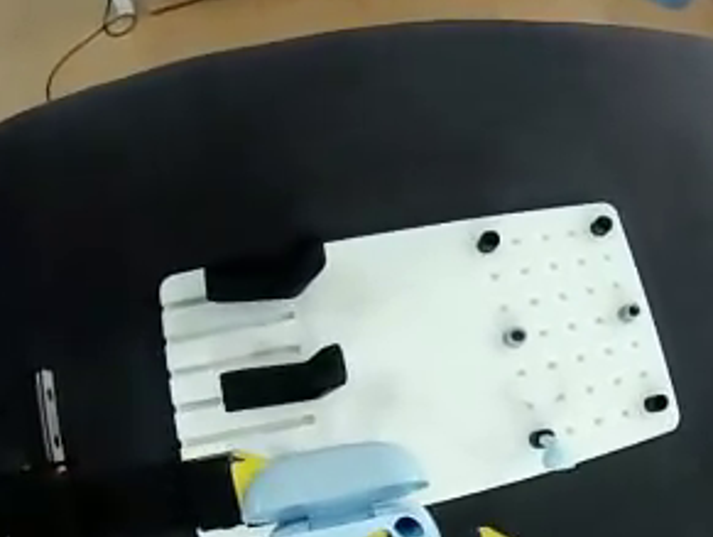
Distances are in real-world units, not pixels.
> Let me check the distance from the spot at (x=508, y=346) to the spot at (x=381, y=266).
about 88 mm
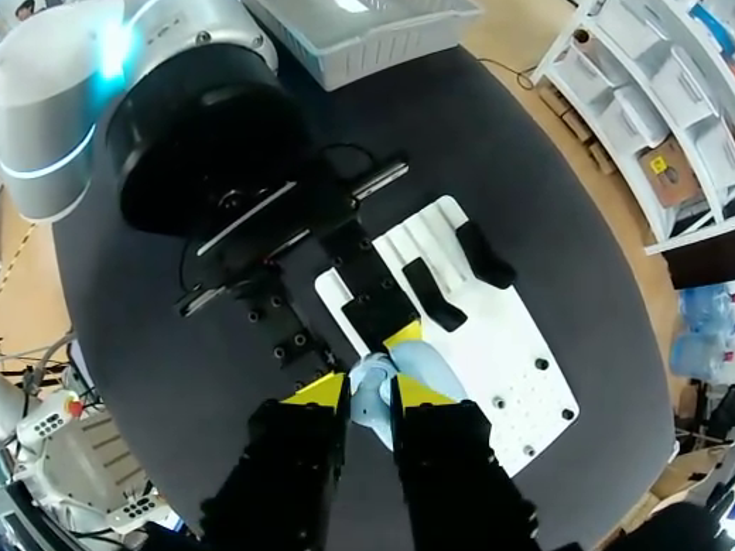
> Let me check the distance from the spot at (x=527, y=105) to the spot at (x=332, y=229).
about 1578 mm
